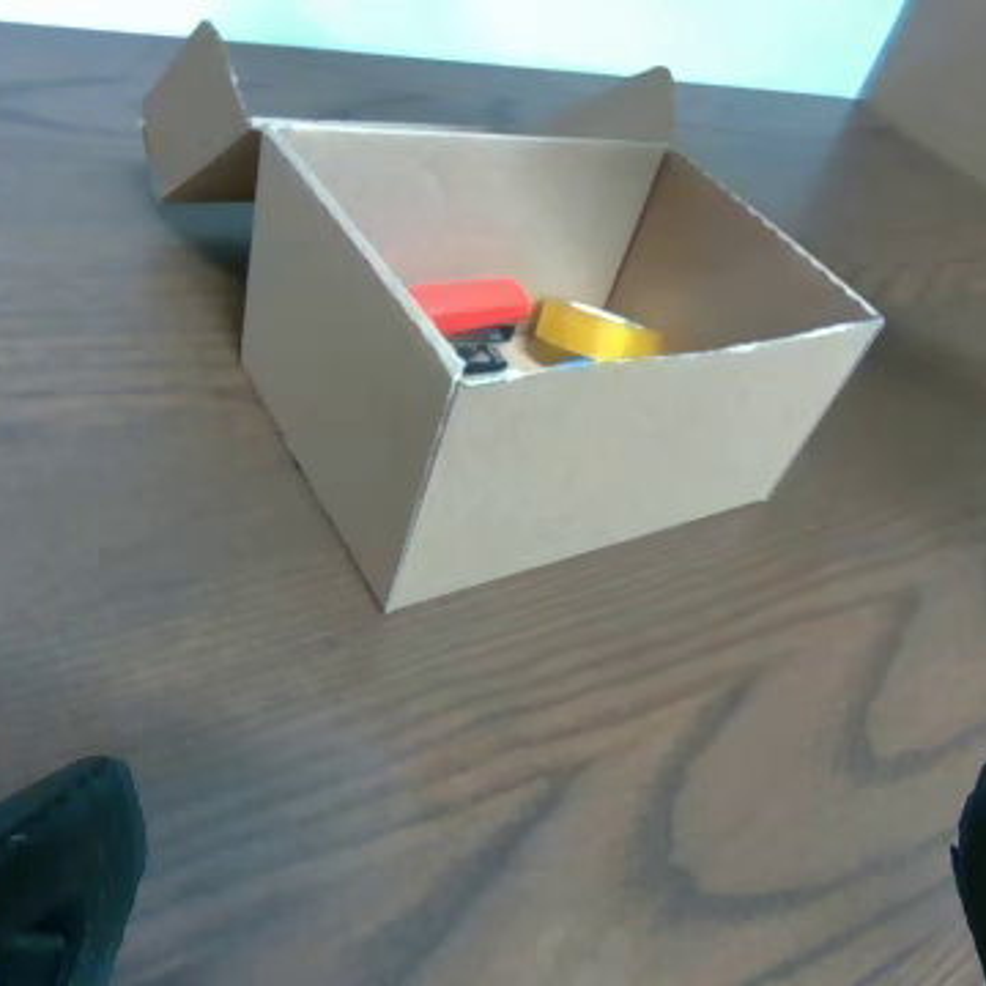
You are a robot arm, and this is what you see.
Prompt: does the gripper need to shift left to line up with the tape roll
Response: No

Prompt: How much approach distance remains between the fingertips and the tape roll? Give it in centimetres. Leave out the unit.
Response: 31.9

